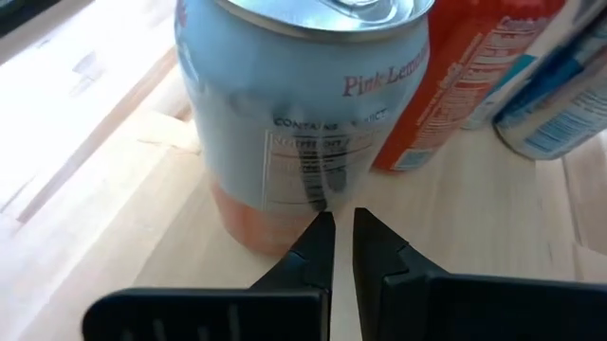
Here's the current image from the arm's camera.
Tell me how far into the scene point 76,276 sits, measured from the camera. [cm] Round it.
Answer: 18 cm
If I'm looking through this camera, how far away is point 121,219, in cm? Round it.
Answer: 20 cm
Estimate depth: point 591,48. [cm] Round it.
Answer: 16 cm
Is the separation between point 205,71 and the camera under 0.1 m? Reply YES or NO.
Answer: YES
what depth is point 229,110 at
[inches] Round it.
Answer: 3 in
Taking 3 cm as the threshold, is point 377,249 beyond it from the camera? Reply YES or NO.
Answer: YES
